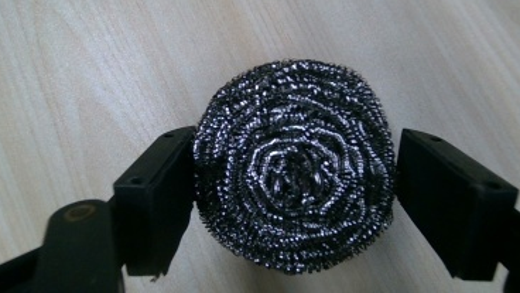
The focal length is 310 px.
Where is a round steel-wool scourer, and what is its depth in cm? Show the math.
Location: (294, 170)
Edges: (288, 61), (301, 273)
Size in pixels = √((301 - 288)² + (273 - 61)²) = 212 px
Physical size ≈ 5.9 cm
Distance from the camera = focal length · physical size / size in pixels = 310 · 5.9 / 212 = 8.6 cm
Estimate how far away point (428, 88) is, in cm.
11.4
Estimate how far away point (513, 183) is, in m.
0.112
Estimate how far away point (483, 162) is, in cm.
11.2
